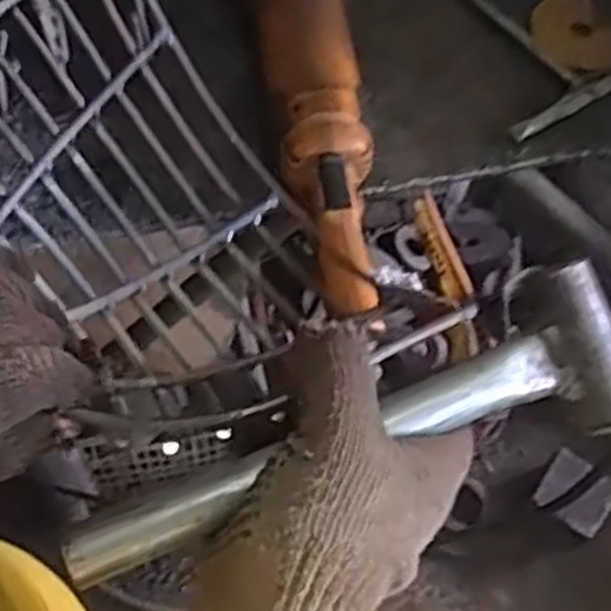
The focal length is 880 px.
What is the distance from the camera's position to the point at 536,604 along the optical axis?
137.1 centimetres

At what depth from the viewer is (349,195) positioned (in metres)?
0.545

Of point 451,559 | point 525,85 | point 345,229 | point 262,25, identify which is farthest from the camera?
point 451,559

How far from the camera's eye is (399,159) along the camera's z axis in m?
0.617

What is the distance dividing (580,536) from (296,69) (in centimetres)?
98.7

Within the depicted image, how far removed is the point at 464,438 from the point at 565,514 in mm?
1039

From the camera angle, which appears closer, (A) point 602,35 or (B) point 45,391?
(B) point 45,391

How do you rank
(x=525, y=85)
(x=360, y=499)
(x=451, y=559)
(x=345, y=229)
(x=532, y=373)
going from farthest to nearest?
(x=451, y=559)
(x=525, y=85)
(x=345, y=229)
(x=532, y=373)
(x=360, y=499)

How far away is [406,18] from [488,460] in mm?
877

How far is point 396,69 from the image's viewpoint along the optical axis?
677 mm

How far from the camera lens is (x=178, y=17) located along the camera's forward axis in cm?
70.9

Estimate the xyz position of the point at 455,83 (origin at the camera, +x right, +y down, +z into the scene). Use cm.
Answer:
(11.6, -17.2, 68.2)

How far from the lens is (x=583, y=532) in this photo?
1333 millimetres

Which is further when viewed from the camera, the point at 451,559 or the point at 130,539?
the point at 451,559

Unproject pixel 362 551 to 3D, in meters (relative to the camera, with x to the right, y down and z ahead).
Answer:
(0.019, 0.084, 0.310)

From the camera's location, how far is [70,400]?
324mm

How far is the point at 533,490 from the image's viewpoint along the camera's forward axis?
1385 mm

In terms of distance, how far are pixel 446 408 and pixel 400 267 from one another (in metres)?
1.129

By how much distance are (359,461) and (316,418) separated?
2.1cm

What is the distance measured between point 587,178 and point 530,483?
625 millimetres

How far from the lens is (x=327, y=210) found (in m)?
0.542

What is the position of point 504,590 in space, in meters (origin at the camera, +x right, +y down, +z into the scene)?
(0.295, 0.425, 1.367)

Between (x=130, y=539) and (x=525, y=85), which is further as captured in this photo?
(x=525, y=85)
